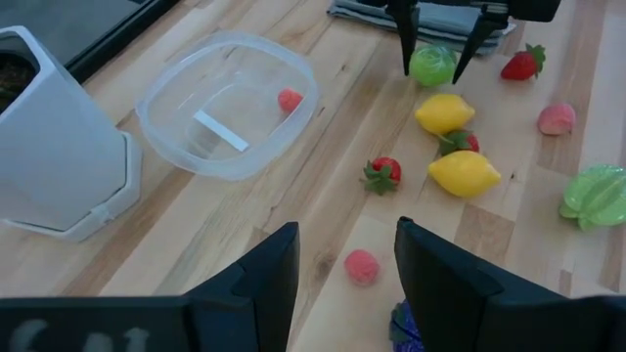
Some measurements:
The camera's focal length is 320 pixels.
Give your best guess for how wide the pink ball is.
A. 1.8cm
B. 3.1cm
B
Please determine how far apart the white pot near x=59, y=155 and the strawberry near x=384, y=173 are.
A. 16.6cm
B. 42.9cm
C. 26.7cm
C
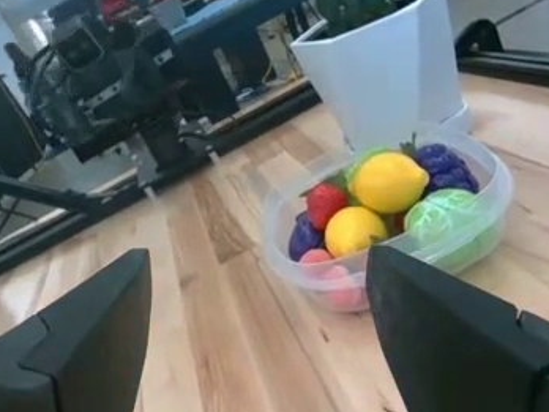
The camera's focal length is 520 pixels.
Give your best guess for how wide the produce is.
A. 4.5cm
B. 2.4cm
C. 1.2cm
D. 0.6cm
A
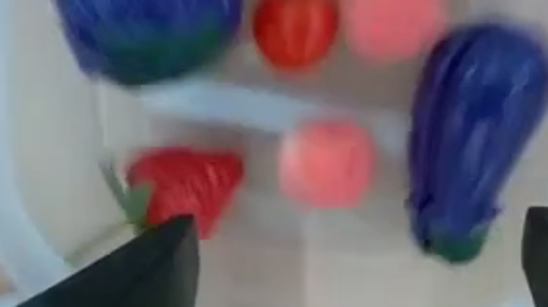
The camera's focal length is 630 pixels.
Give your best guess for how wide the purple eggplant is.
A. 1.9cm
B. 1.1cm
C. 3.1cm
C
